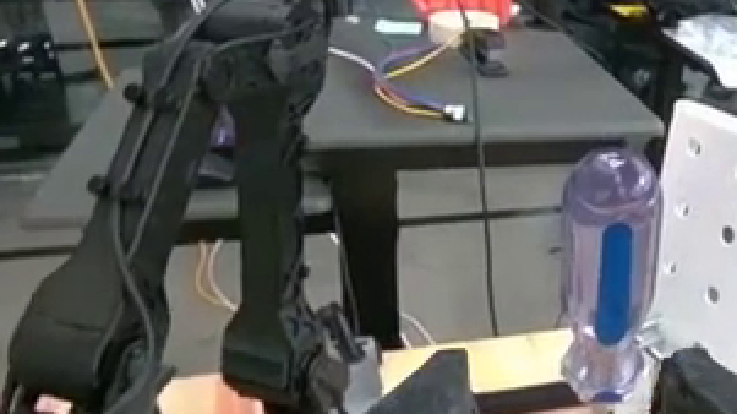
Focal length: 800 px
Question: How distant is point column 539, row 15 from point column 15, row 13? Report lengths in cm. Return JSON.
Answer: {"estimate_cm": 243.0}

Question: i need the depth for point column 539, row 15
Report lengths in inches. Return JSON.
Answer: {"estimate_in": 56.4}

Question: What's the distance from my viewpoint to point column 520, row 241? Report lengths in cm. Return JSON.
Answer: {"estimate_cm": 264.3}

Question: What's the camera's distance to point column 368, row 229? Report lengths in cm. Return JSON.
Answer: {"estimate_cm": 103.2}

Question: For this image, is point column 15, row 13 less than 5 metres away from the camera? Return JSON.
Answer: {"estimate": true}

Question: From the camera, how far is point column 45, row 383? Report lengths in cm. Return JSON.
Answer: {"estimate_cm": 47.0}

